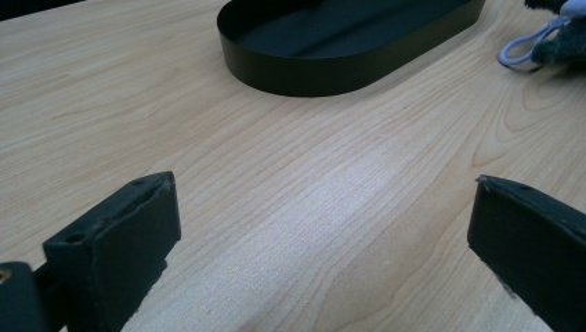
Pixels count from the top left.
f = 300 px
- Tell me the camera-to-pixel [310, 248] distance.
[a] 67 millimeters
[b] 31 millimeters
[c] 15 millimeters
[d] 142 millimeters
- [d]
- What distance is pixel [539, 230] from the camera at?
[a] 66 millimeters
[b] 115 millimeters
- [a]
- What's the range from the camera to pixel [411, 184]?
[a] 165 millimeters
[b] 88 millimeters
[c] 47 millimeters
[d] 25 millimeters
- [a]
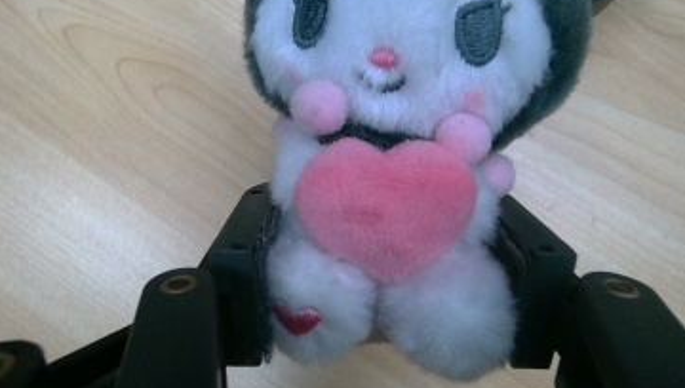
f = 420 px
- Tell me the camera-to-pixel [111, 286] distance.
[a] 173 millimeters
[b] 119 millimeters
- [a]
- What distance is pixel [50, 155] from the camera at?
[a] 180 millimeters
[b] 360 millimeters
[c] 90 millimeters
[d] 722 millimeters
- [a]
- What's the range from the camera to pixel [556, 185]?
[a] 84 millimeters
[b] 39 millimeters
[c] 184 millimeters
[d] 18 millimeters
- [c]
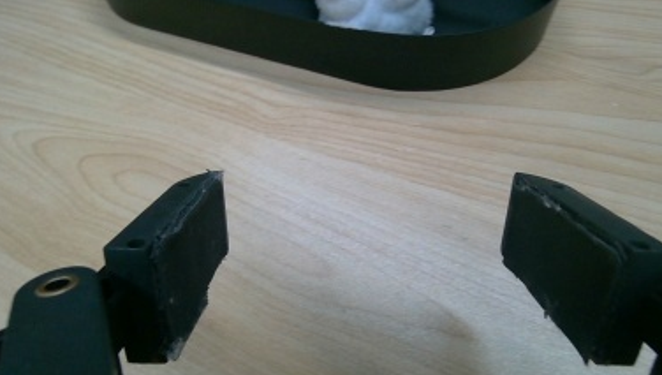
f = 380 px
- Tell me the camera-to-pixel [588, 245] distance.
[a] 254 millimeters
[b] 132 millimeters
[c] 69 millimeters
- [c]
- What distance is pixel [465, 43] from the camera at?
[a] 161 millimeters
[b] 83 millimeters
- [a]
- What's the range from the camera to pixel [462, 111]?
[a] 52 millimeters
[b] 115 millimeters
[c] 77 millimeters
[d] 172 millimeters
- [d]
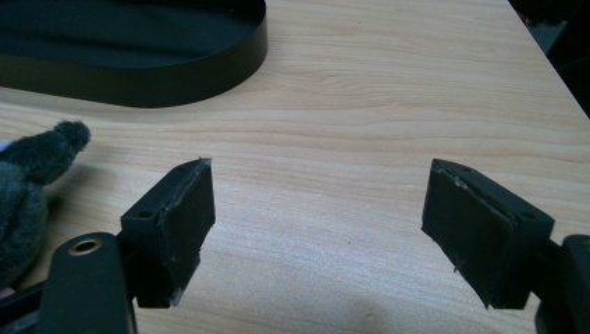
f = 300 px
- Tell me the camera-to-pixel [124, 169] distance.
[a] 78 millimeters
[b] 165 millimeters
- [b]
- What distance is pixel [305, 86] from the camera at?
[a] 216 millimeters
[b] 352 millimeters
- [a]
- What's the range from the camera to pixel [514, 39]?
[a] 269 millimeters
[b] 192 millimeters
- [a]
